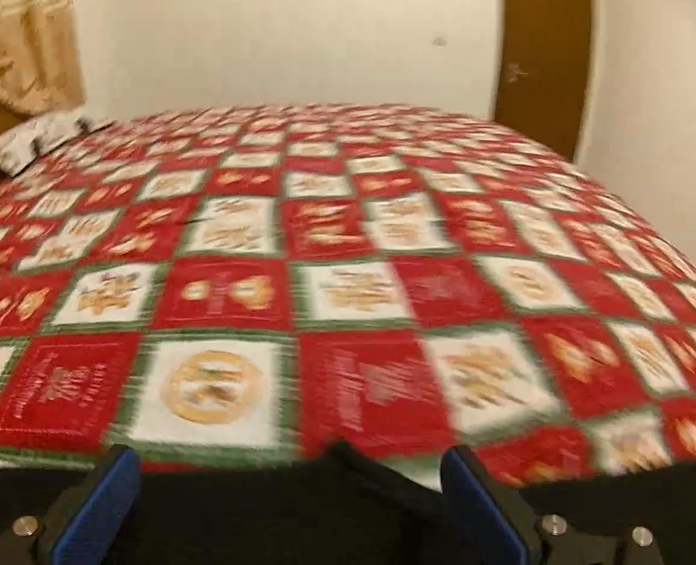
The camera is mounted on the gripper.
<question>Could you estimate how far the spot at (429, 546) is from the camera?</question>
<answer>4.6 inches</answer>
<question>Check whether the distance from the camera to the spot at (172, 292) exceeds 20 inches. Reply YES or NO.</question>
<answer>NO</answer>
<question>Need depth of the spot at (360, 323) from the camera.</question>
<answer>9.7 inches</answer>
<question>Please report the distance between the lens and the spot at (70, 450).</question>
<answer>5.1 inches</answer>
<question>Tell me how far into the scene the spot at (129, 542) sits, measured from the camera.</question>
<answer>3.8 inches</answer>
